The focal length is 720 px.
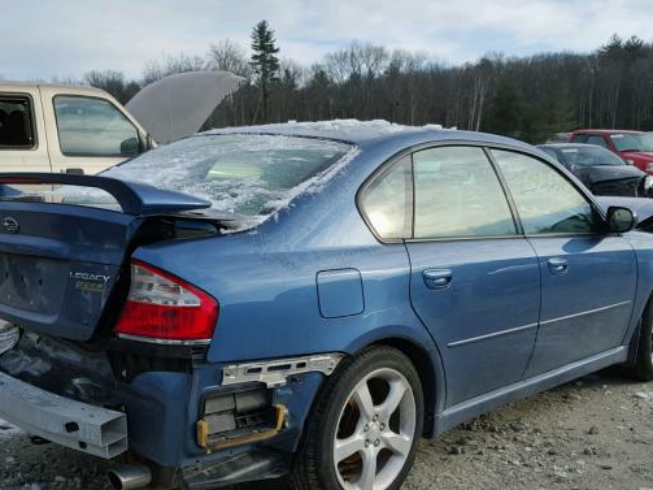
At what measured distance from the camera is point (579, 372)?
400 centimetres

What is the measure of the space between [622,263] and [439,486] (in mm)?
1857

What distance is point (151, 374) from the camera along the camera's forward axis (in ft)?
7.69

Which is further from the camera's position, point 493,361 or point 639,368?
point 639,368

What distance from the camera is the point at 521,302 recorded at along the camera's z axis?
3409mm

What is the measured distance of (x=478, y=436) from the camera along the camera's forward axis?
3.73 metres

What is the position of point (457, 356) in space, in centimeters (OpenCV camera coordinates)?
(57, 49, 312)

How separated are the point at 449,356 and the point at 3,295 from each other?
1881mm

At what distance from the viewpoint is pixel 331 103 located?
3072 inches

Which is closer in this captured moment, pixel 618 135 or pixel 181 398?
pixel 181 398

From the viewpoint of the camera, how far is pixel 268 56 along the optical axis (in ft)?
244

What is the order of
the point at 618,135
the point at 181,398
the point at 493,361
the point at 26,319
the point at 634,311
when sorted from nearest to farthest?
the point at 181,398
the point at 26,319
the point at 493,361
the point at 634,311
the point at 618,135

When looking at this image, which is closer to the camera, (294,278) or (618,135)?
(294,278)

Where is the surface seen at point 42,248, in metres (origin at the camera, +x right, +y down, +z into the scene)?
(-1.04, 0.01, 2.60)

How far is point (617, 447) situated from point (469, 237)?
4.66 feet

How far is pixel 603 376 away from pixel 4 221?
3.88 meters

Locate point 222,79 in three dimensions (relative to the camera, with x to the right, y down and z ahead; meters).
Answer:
(-2.06, -3.27, 14.30)

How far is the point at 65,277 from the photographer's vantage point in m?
2.55

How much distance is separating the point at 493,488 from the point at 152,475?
1573 millimetres

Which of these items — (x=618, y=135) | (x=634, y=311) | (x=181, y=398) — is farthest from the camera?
(x=618, y=135)

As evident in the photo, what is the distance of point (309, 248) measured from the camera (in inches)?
103

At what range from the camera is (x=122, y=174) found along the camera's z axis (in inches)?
137

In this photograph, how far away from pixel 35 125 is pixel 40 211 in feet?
15.2
